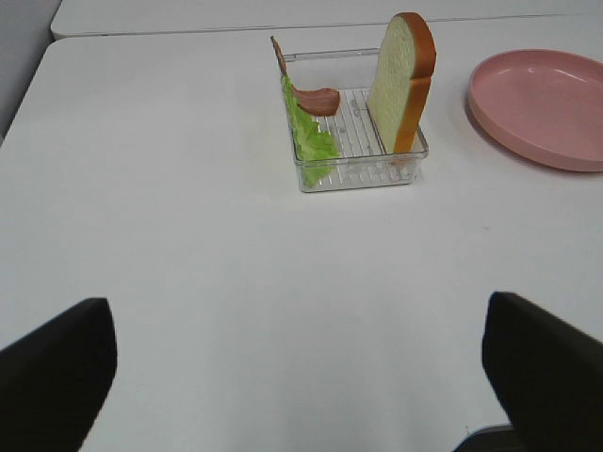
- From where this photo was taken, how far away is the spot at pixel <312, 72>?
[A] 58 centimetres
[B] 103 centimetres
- A
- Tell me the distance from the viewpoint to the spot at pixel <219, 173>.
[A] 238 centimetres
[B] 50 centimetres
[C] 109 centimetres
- B
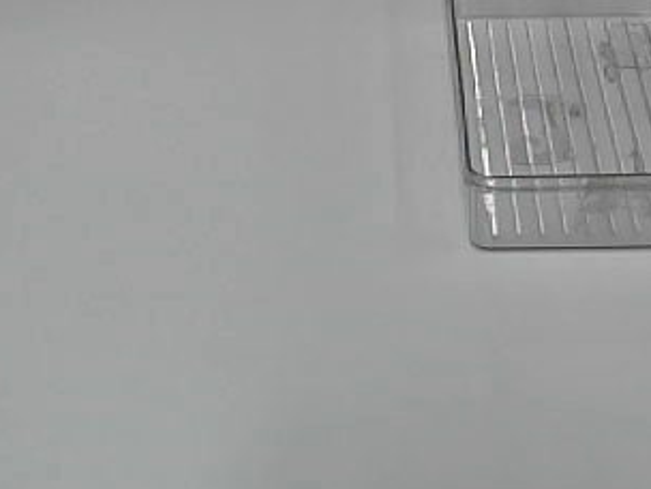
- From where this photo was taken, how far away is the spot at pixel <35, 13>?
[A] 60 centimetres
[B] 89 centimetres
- A
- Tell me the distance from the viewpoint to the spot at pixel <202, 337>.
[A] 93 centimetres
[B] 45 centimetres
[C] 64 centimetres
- B
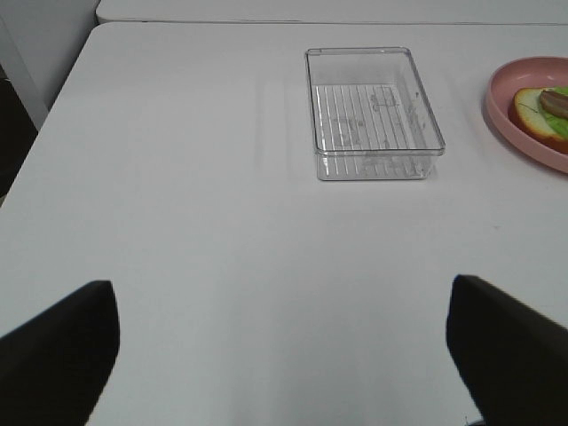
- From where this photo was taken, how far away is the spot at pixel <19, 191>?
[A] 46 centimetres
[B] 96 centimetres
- A
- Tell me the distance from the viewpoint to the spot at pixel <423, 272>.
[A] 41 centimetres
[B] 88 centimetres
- A
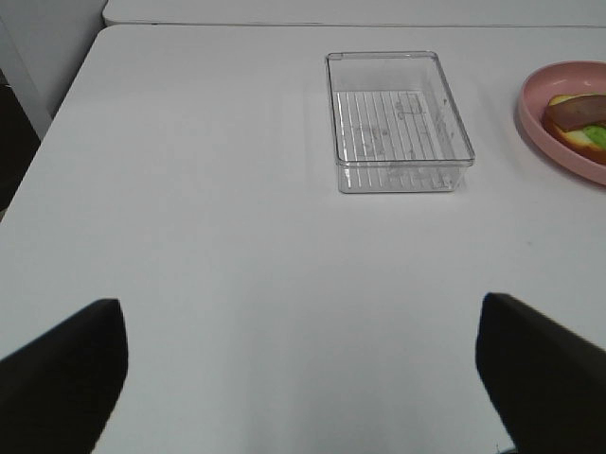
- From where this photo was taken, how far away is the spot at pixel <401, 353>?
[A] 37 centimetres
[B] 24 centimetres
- A
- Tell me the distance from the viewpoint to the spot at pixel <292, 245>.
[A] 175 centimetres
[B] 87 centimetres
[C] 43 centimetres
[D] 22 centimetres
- C
